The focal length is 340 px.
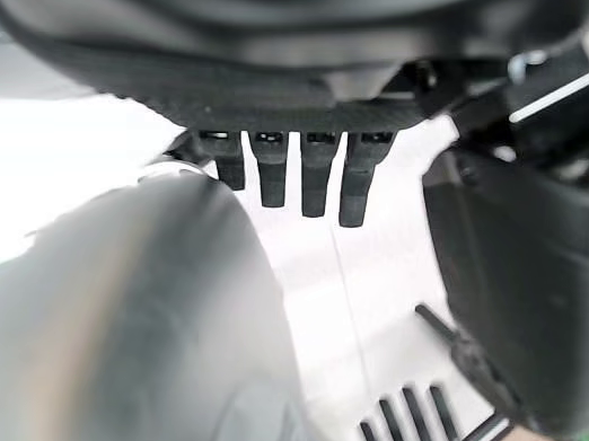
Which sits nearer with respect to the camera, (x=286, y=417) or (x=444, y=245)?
(x=444, y=245)

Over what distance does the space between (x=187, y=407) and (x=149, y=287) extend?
0.131 ft

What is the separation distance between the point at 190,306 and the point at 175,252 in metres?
0.022

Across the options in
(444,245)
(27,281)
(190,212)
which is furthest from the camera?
(190,212)

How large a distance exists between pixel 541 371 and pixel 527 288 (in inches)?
0.80

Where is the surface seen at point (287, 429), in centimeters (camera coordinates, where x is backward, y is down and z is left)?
(-12.4, 7.8, 0.3)

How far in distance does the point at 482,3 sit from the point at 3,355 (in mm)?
122

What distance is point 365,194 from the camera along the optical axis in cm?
15.8

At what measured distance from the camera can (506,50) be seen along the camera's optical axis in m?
0.052

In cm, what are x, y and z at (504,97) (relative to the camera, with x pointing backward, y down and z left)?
(-5.6, -1.9, -3.3)

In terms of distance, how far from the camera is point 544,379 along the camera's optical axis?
0.219 feet

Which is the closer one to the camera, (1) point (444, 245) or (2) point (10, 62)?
(1) point (444, 245)

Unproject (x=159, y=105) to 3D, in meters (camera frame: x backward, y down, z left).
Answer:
(-0.072, -0.024, 0.028)

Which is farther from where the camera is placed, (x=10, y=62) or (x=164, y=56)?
(x=10, y=62)

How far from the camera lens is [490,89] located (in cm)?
5.7

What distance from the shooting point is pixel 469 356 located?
84 millimetres

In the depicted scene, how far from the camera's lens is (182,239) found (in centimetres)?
13.2

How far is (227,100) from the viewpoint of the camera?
7.1 cm

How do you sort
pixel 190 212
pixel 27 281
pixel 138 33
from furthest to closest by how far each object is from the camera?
pixel 190 212 > pixel 27 281 > pixel 138 33

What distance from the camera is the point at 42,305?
0.096 metres

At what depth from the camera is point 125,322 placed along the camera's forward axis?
0.327 ft

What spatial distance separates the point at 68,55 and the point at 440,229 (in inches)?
2.96

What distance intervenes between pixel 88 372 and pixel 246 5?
91 millimetres
